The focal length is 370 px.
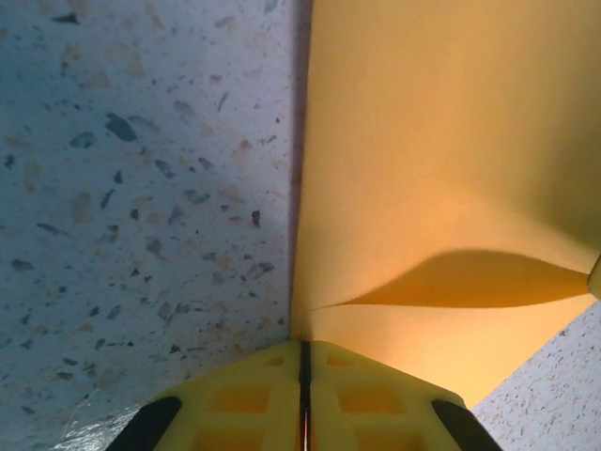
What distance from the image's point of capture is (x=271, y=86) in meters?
0.067

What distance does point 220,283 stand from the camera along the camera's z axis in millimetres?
77

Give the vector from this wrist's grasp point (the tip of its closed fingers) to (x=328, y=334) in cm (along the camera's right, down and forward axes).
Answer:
(0.6, -0.6, 0.1)

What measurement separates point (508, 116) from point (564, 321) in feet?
0.333

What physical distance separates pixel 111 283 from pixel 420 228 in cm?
7.2

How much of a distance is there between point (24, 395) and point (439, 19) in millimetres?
109

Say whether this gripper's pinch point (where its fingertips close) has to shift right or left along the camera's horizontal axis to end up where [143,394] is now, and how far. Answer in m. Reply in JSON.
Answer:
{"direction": "left", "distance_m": 0.035}

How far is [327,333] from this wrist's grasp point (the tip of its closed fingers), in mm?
9

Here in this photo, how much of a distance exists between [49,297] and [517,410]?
0.187m

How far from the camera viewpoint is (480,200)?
100 mm

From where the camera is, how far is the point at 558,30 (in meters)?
0.091

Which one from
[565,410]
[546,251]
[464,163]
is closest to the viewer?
[464,163]

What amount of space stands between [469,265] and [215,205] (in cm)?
7.8

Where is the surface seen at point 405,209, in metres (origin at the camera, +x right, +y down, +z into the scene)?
(0.026, -0.004, 0.090)

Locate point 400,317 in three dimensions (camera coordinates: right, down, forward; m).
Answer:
(0.028, 0.026, 0.104)

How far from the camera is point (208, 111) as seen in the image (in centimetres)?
6.4

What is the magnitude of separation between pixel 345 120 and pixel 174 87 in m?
0.033

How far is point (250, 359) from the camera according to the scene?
0.077m

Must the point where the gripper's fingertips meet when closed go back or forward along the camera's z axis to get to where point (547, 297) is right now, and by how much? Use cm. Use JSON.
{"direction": "forward", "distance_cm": 3.8}

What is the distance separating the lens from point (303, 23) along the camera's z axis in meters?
0.066

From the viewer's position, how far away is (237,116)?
0.218ft

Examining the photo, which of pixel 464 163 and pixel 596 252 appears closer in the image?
pixel 464 163

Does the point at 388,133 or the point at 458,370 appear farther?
the point at 458,370

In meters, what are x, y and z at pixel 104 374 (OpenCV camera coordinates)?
(-0.039, 0.030, 0.072)

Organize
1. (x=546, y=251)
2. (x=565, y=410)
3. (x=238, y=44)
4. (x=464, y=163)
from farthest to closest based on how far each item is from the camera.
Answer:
1. (x=565, y=410)
2. (x=546, y=251)
3. (x=464, y=163)
4. (x=238, y=44)

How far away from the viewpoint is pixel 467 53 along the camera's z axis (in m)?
0.082
